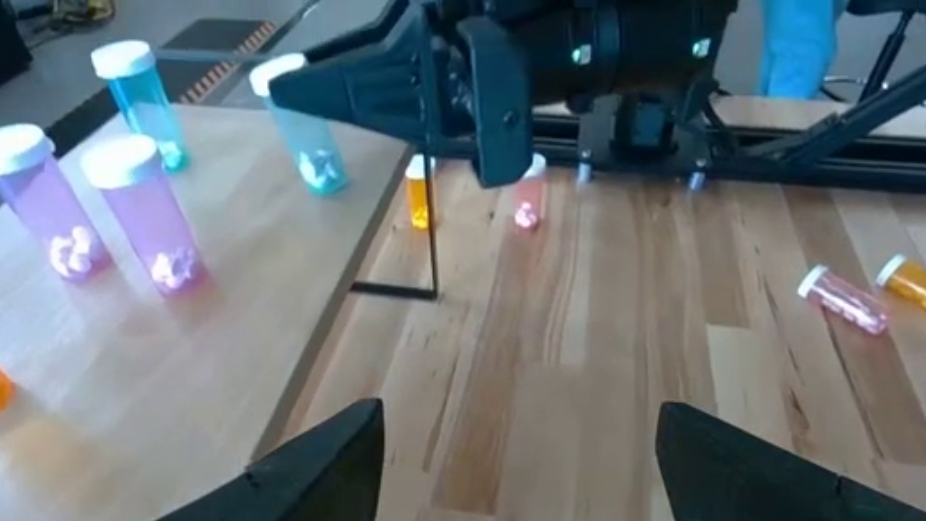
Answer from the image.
Question: Does the white ribbed cap located at (122, 160) surpass 4 centimeters in width? Write 1 for yes and 0 for no.
Answer: 0

